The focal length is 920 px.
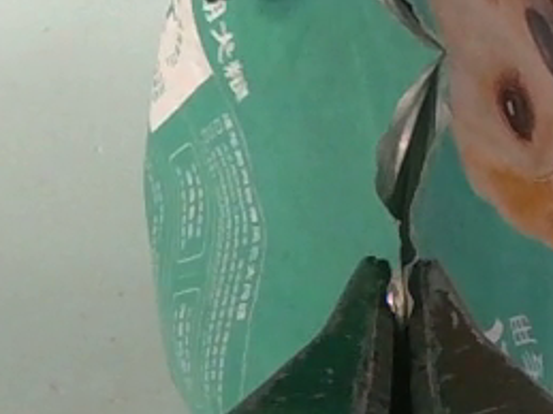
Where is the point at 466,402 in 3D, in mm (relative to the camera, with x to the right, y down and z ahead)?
(18, 18, 86)

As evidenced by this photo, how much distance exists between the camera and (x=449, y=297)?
12.0cm

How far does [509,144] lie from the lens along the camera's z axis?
18.9 centimetres

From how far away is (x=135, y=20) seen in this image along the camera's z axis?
1.602ft

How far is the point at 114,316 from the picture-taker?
466 mm

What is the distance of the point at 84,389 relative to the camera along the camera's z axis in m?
0.46

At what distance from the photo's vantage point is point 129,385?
0.46 m

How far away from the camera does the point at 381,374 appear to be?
0.316ft

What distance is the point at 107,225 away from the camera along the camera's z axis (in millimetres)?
472

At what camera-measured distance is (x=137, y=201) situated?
47.4 cm

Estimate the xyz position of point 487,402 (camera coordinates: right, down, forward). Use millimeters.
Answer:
(20, 19, 86)

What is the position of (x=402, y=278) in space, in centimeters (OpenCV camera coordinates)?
(1.9, 1.0, 13.2)
